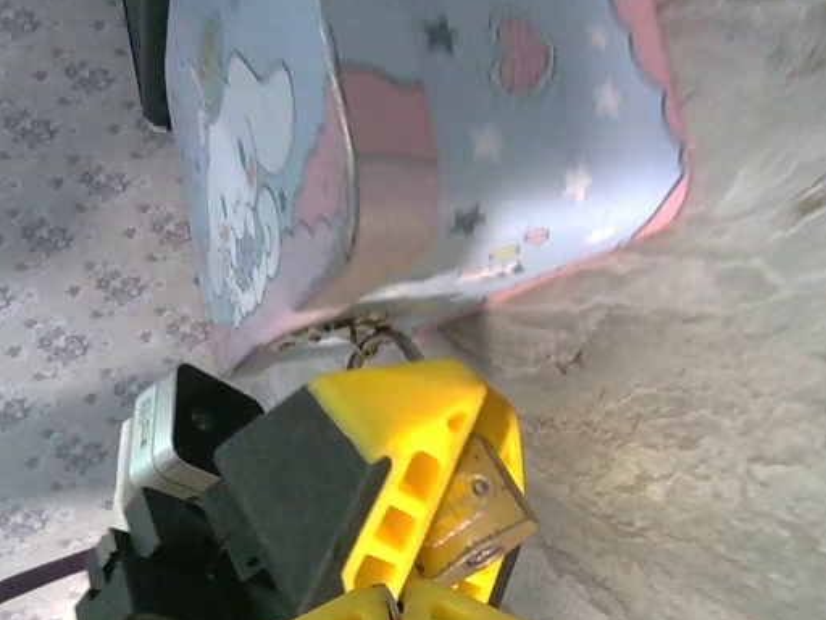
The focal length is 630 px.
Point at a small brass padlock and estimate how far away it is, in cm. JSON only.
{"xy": [476, 511], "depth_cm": 14.1}
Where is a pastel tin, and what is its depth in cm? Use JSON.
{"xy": [483, 139], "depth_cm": 10.4}
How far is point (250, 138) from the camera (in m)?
0.144
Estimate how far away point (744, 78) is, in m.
0.112
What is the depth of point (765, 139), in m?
0.110
